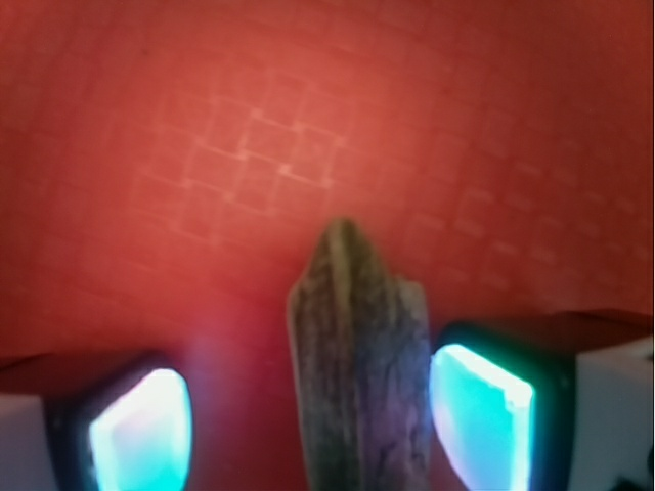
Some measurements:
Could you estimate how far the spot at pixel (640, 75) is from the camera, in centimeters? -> Approximately 8.6 centimeters.
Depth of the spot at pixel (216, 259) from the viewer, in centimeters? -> The spot at pixel (216, 259) sits about 8.4 centimeters away.
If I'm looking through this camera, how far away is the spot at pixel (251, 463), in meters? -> 0.085 meters or so.
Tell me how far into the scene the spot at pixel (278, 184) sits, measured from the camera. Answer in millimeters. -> Close to 84 millimeters.
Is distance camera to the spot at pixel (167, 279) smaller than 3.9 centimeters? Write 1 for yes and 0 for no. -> 0
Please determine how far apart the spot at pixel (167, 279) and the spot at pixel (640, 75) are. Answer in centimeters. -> Around 14.7 centimeters.
